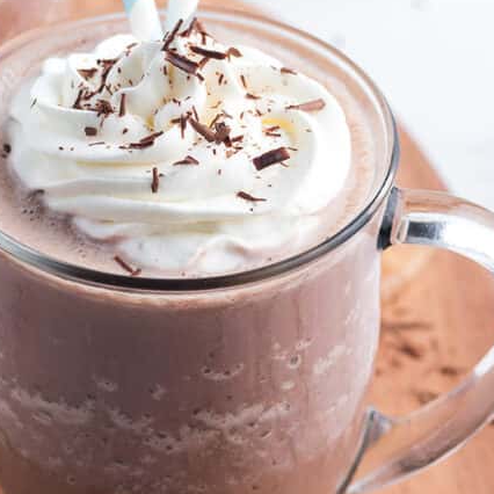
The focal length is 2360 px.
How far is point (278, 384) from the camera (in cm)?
43.8
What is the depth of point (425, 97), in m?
0.666
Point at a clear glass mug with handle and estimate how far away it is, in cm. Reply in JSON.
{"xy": [197, 401], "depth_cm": 43.2}
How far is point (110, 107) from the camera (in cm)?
44.0
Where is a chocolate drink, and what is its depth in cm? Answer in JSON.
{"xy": [165, 295], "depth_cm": 41.7}
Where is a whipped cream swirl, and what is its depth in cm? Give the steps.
Pixel: (182, 150)
Opposite edges: (9, 129), (347, 174)
Apparent size = sqrt((347 - 9)^2 + (174 - 129)^2) = 341 px
Real size ≈ 6.3 cm
Depth = focal length * real size / apparent size = 2360 * 6.3 / 341 = 43.6 cm
